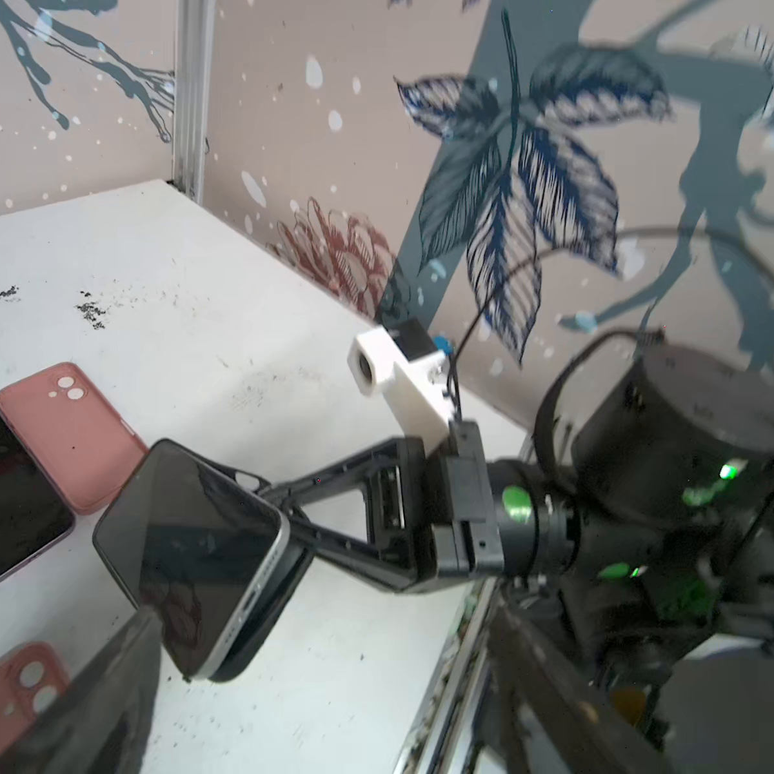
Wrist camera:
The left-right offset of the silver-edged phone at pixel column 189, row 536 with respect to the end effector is 6.1 cm to the left.
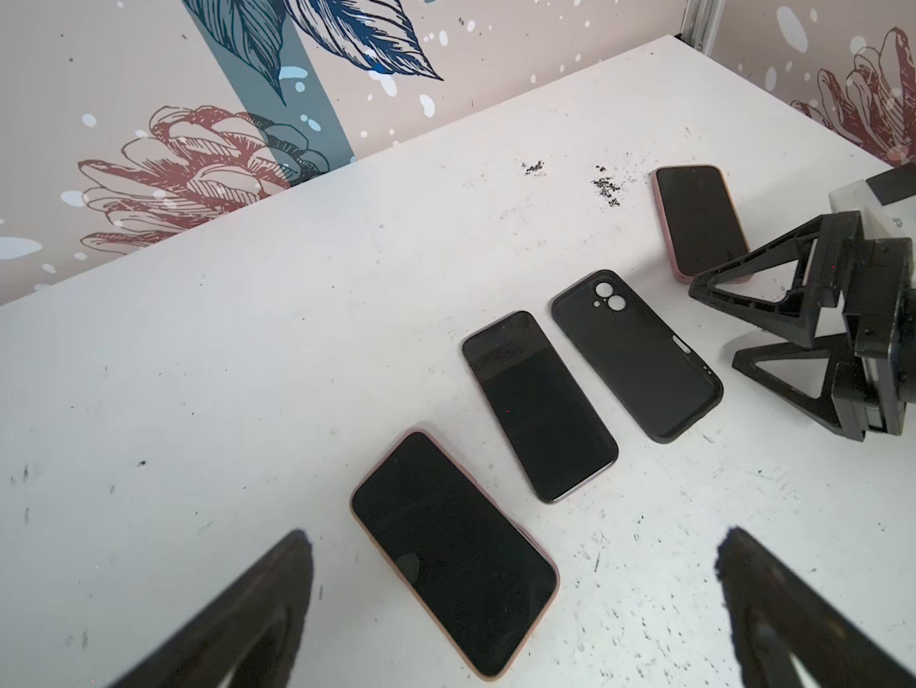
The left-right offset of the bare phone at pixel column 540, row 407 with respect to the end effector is 2.6 cm to the right.
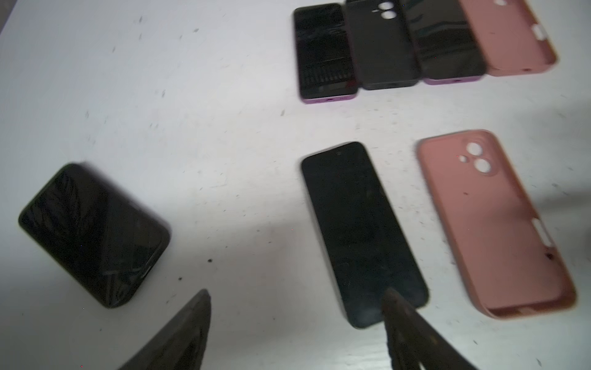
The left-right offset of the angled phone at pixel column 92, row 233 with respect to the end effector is 19.2 cm to the left.
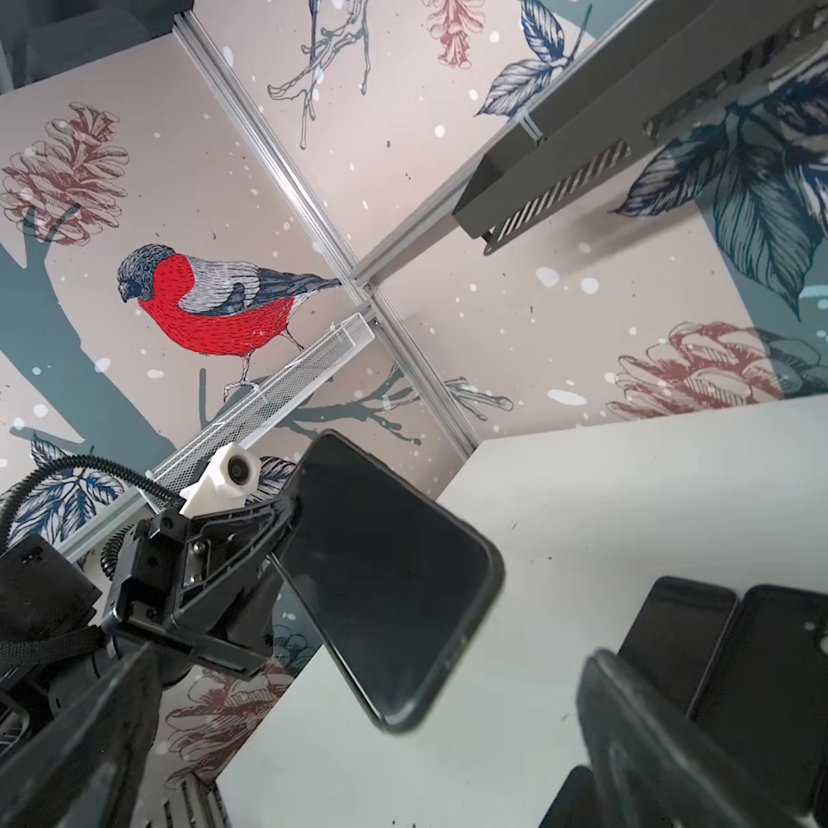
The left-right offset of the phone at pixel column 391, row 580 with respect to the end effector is 1.1 cm to the right.
